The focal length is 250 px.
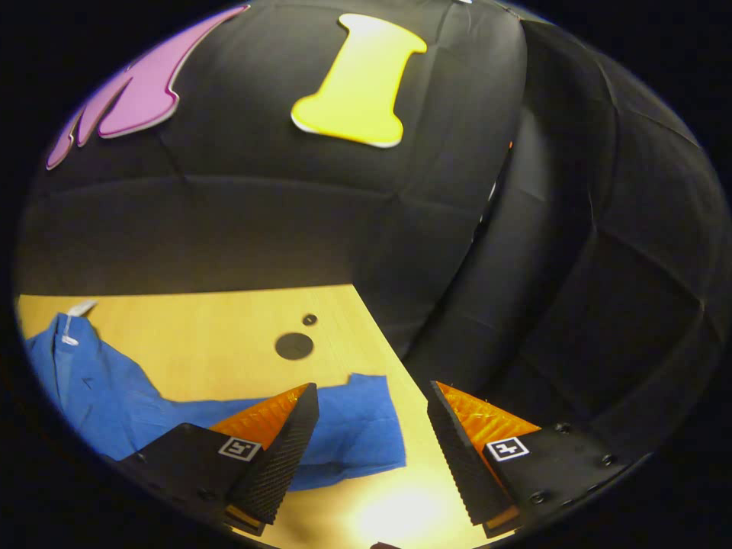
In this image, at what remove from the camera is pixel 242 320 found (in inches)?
11.01

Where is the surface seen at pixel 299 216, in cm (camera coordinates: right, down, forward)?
(-9.2, -9.0, 31.9)

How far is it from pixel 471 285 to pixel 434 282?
8.6 cm

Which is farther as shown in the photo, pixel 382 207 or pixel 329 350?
pixel 382 207

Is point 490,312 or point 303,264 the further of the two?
point 490,312

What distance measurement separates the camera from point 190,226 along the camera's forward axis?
264 millimetres

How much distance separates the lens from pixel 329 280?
1.375 ft

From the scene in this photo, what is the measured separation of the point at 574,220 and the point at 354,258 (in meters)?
0.450

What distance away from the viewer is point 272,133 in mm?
224

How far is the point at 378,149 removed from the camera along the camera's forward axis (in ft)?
0.928

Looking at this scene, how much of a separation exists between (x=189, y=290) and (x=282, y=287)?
0.166m

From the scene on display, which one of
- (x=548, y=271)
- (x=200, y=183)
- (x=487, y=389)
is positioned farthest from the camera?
(x=487, y=389)

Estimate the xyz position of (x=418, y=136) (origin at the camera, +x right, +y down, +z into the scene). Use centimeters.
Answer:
(7.1, -21.9, 28.3)

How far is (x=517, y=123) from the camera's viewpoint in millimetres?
307

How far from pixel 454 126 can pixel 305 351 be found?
0.410m

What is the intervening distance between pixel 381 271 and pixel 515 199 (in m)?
0.316

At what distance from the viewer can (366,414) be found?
0.661ft

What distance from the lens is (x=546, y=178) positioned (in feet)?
1.147

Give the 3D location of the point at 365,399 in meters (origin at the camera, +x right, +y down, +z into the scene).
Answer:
(-0.001, 0.143, 0.218)

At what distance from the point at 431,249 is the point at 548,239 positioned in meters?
0.251

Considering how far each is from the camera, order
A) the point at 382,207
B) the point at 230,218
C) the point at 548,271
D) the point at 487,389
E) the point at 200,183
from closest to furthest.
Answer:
the point at 200,183 < the point at 230,218 < the point at 382,207 < the point at 548,271 < the point at 487,389

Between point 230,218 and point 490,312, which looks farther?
point 490,312

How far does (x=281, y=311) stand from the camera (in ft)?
1.024
